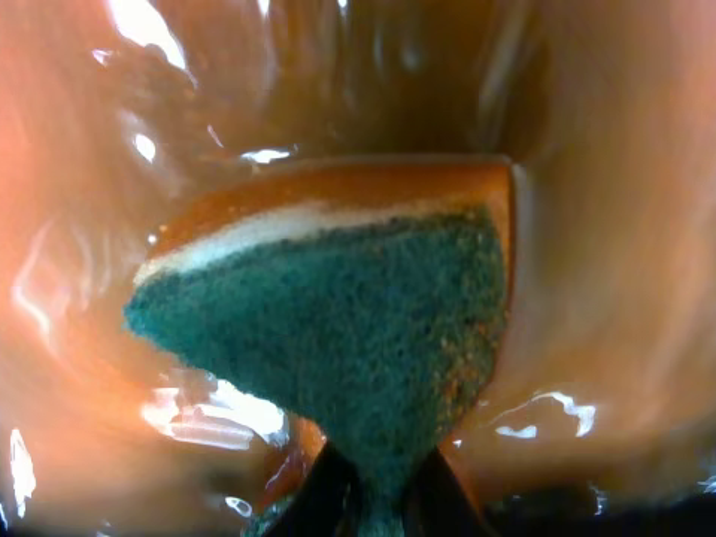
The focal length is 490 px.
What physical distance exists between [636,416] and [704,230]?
4.5 cm

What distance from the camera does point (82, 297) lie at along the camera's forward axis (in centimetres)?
9.6

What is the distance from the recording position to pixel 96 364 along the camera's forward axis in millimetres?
104

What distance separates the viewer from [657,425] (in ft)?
0.342

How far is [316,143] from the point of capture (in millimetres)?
76

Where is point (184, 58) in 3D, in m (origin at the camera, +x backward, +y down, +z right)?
(-0.070, -0.030, -0.025)

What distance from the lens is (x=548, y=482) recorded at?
0.114 meters

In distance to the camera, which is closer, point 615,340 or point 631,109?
point 631,109

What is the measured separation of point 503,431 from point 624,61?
0.078 metres

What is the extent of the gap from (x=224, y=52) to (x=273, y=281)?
33mm

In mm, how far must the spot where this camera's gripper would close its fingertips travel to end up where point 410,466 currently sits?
23

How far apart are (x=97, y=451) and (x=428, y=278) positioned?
9.3 centimetres

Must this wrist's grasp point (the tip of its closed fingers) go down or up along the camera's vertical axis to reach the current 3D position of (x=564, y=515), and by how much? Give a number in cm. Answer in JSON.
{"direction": "down", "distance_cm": 2.8}

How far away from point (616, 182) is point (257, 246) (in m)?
0.060

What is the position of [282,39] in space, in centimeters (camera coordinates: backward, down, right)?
(-6.8, -3.2, -1.1)

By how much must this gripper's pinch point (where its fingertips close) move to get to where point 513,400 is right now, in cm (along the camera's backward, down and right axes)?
(-0.8, -0.6, 3.0)

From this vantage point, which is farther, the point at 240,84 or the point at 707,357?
the point at 707,357

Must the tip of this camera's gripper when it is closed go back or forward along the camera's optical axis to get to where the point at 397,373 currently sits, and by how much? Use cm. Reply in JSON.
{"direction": "back", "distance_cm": 2.6}

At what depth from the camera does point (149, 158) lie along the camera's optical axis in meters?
0.078

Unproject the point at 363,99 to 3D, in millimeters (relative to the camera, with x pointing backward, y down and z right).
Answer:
(-72, -25, 1)

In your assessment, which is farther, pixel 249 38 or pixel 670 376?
pixel 670 376

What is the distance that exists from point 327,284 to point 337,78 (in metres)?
0.030

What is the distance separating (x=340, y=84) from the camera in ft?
0.235

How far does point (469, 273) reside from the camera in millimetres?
66

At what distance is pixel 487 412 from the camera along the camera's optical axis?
0.342ft
